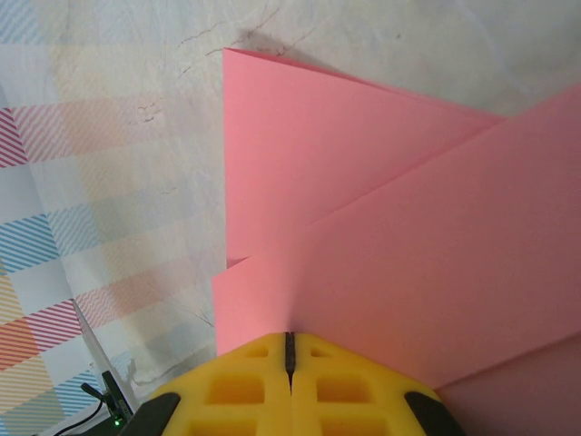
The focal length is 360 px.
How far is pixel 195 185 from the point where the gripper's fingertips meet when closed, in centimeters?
5.9

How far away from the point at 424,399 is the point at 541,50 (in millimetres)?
54

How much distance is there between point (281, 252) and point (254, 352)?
0.92 inches

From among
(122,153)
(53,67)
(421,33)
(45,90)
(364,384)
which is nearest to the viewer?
(421,33)

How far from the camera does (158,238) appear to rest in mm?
159

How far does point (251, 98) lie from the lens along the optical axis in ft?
0.25

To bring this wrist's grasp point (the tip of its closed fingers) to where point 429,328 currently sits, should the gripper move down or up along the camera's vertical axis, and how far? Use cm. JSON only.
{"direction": "up", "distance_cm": 1.7}

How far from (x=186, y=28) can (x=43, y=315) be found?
72.2 cm

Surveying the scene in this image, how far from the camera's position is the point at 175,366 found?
205mm

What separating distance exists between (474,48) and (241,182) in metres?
0.06

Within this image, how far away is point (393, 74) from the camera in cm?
5.2

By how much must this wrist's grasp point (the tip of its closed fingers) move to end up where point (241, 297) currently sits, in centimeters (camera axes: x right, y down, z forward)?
(-1.5, -1.2, 1.4)

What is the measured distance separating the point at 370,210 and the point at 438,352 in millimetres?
27

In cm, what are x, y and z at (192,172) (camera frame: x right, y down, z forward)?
(-2.9, -1.5, 11.2)

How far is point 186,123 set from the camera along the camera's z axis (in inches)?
4.17

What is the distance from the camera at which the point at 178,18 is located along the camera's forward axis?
0.09 meters

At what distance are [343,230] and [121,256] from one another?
0.20 metres

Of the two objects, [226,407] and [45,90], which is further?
[45,90]

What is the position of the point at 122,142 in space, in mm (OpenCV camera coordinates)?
(-73, -34, 157)

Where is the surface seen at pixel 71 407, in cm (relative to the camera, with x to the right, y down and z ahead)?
(-43.4, 38.0, 71.3)

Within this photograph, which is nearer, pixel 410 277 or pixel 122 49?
pixel 410 277

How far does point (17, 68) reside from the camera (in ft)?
1.07

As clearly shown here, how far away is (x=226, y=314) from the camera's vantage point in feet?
0.39

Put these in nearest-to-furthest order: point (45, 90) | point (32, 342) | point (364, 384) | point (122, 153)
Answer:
point (364, 384)
point (122, 153)
point (45, 90)
point (32, 342)

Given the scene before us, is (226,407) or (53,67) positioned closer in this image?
(226,407)

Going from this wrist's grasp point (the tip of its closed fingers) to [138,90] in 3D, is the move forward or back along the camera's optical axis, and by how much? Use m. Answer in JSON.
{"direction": "forward", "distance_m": 0.034}

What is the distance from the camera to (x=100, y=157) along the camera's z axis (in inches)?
7.68
